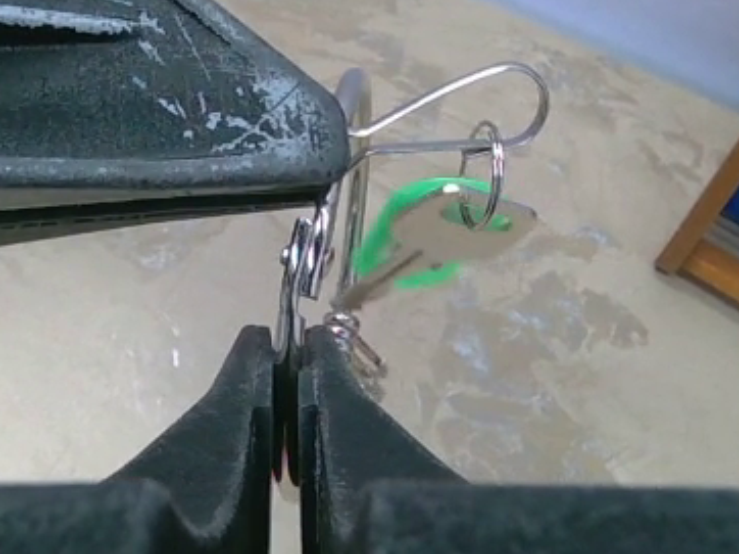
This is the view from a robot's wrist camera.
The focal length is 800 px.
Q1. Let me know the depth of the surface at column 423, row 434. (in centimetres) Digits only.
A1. 36.4

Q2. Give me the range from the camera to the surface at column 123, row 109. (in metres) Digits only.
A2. 0.107

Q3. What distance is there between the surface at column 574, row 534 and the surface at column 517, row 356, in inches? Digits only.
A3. 14.3

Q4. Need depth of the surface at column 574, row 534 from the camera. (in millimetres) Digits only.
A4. 34

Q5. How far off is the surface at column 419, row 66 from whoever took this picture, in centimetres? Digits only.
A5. 49.8

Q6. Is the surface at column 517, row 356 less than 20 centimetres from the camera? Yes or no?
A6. No

